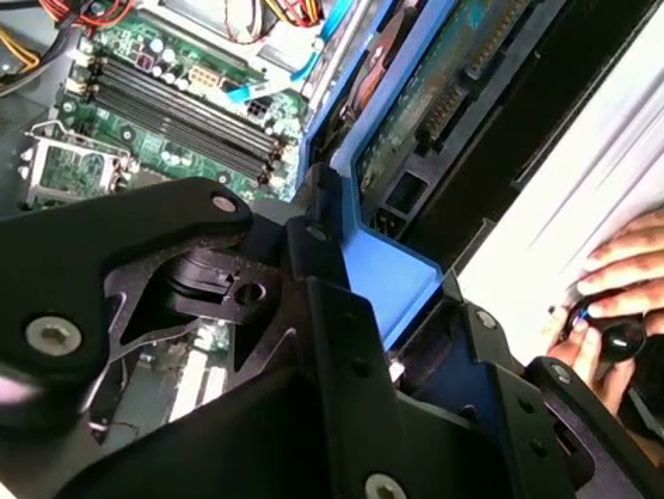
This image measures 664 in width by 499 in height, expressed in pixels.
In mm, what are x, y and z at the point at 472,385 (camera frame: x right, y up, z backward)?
(27, -26, -107)

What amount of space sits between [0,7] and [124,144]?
115 mm

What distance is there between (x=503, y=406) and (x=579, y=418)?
1.09 inches

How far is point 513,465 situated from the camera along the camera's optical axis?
82 mm

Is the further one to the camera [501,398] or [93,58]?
[93,58]

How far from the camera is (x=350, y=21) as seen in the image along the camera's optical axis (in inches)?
9.99

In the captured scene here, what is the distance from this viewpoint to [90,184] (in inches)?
16.60

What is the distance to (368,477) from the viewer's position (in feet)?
0.217

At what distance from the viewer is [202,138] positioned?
0.401 m

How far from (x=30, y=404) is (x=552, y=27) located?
117 mm

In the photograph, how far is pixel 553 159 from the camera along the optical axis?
0.436 m

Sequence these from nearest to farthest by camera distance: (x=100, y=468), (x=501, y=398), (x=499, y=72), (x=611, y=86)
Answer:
(x=100, y=468) < (x=501, y=398) < (x=499, y=72) < (x=611, y=86)

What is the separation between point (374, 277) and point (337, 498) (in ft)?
0.250

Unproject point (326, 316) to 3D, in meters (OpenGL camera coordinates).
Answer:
(-0.001, -0.011, -0.089)

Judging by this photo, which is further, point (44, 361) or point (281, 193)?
point (281, 193)

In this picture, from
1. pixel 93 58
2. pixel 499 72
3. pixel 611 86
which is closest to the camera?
pixel 499 72

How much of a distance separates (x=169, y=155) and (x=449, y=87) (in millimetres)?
315

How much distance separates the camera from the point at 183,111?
1.286 ft

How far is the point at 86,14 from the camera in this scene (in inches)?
13.42

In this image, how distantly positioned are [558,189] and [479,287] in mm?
107

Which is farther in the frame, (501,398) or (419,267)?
(419,267)

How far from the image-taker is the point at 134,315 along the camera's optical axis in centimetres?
9.8

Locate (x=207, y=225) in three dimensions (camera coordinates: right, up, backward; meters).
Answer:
(-0.023, 0.004, -0.100)
